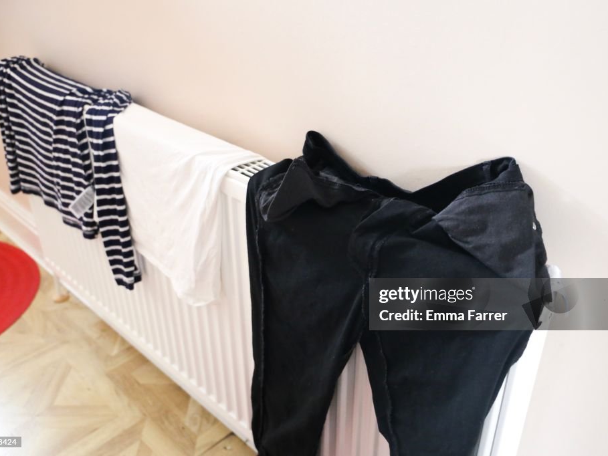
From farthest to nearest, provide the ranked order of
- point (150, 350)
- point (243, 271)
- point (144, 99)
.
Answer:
point (150, 350)
point (144, 99)
point (243, 271)

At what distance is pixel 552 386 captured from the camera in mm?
861

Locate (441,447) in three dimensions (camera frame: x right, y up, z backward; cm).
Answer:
(18, -29, -76)

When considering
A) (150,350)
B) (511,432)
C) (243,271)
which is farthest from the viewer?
(150,350)

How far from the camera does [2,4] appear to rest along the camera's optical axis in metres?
1.60

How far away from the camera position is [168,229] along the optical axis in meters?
1.14

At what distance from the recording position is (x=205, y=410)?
1.54 metres

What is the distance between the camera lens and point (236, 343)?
119cm

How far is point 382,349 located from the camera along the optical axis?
0.78 m

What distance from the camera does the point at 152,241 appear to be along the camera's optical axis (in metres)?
1.21

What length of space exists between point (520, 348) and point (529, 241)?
0.13 m

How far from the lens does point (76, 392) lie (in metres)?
1.61

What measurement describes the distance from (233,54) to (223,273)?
40cm

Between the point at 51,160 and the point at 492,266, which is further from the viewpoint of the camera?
the point at 51,160

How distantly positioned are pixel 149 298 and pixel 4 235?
1228mm

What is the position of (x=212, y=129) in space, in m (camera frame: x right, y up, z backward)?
(-0.18, 0.20, -1.15)

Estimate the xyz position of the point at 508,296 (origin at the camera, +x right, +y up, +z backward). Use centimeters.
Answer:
(24, -8, -67)

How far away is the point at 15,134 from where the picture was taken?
4.97ft

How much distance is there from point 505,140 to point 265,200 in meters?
0.35

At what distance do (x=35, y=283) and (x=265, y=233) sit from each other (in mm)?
1453

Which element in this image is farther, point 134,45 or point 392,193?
point 134,45

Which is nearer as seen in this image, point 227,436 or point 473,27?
point 473,27

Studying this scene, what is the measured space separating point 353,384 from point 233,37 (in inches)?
24.4
